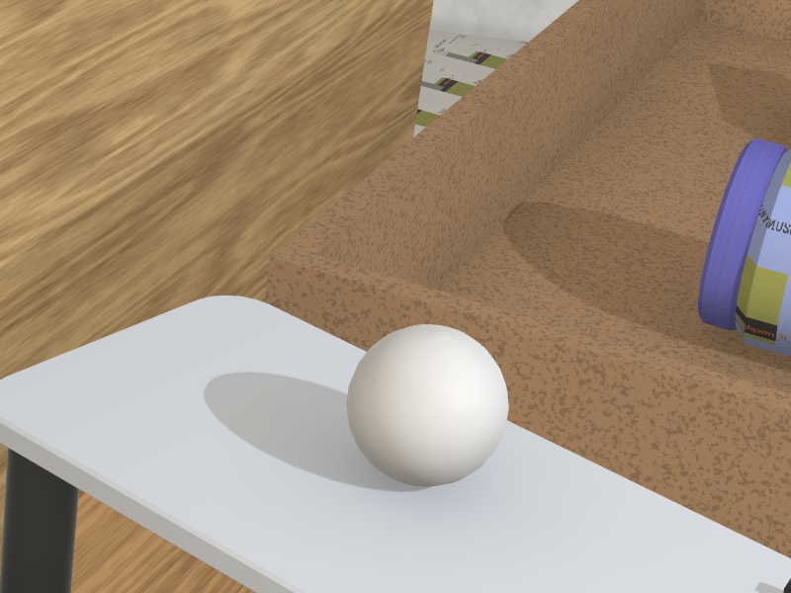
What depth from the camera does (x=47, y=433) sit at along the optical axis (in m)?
0.55

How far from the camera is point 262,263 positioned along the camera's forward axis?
1.24 metres

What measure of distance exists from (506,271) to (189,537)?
0.35 meters

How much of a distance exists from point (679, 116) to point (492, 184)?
21.9 centimetres

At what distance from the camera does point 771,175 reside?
773mm

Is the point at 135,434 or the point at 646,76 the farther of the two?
the point at 646,76

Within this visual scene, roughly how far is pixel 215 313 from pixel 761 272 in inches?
9.33

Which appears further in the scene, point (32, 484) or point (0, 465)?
point (0, 465)

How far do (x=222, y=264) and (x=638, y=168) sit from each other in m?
0.31

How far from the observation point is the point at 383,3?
4.310ft

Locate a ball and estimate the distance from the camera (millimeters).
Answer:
(427, 405), 521 millimeters

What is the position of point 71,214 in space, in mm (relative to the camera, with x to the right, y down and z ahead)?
(-155, -39, 979)

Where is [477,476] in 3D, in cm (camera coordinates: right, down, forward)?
(2.2, 4.9, 55.5)

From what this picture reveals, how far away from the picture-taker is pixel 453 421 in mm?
523

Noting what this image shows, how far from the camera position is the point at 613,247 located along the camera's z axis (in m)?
0.88

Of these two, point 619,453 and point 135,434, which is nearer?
point 135,434

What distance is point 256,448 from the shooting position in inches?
21.78

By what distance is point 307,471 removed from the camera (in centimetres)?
54.6
